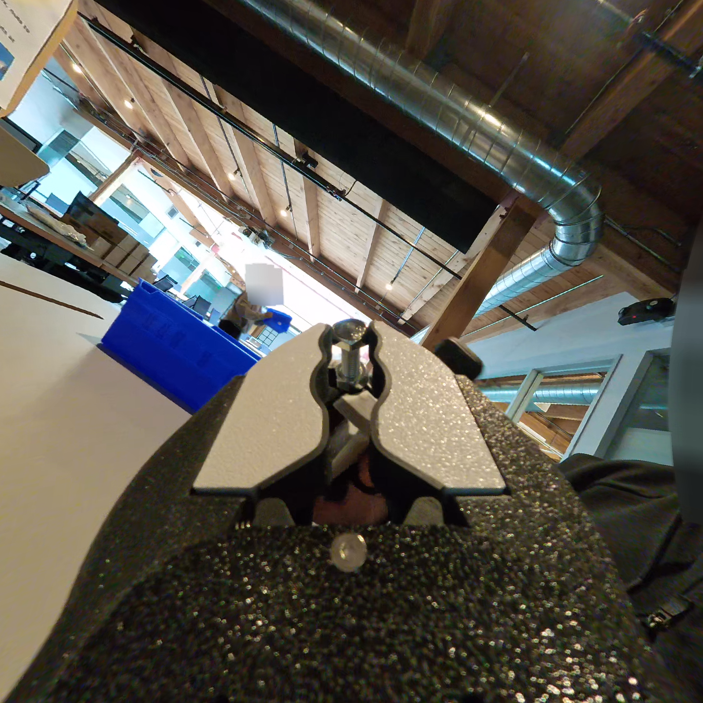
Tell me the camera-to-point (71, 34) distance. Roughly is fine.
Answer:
~15 feet
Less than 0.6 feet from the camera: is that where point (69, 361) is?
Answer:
No
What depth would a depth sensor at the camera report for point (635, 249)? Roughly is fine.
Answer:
~7 feet
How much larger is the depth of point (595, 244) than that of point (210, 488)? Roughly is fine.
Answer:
~6 feet
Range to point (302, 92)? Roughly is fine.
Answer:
~8 feet
